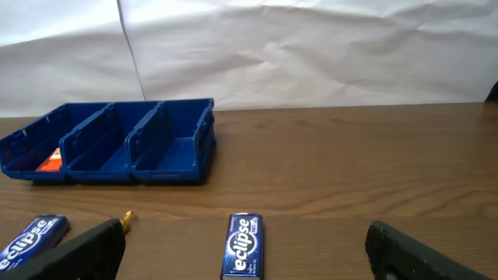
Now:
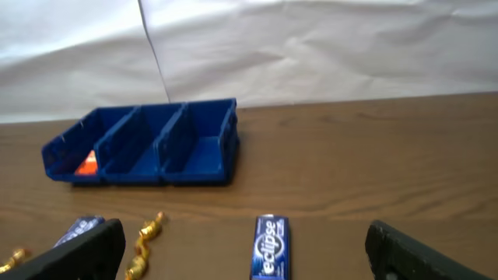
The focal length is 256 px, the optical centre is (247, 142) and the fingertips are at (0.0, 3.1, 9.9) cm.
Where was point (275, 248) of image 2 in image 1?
[247, 245]
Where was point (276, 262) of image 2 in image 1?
[248, 260]
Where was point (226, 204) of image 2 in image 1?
[199, 203]
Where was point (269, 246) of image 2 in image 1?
[242, 243]
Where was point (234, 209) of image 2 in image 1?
[208, 208]
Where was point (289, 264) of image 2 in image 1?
[262, 262]
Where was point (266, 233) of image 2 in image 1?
[239, 231]
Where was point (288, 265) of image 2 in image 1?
[260, 263]
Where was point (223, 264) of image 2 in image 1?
[194, 264]
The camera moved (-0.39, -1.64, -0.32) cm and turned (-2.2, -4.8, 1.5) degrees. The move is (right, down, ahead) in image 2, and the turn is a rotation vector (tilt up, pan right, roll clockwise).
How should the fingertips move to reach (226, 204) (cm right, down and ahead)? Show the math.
Same point in image 1: (199, 203)
Lens distortion: small
With the camera's turn undone = (199, 203) rotated by (2.2, 4.8, -1.5) degrees = (223, 193)
Parallax in y = 193 - 204 = -11 px
Pixels from centre = 193 - 142 = 51 px
Depth = (focal length * move down - pixels from centre * move ahead) / parallax = (256 * (-1.64) - 51 * (-0.32)) / (-11) = (-419.84 - (-16.32)) / (-11) = -403.52 / (-11) = 36.7 cm
Right of the camera = (x - centre x) * depth / focal length = (226 - 247) * 36.7 / 256 = -3.0 cm
Down from the camera = (y - centre y) * depth / focal length = (204 - 142) * 36.7 / 256 = 8.9 cm
From the fingertips = (right, down, depth) - fingertips = (-3.0, 8.9, 36.7) - (0.0, 3.1, 9.9) = (-3.0, 5.8, 26.8) cm
Is that point where the fingertips would close? no
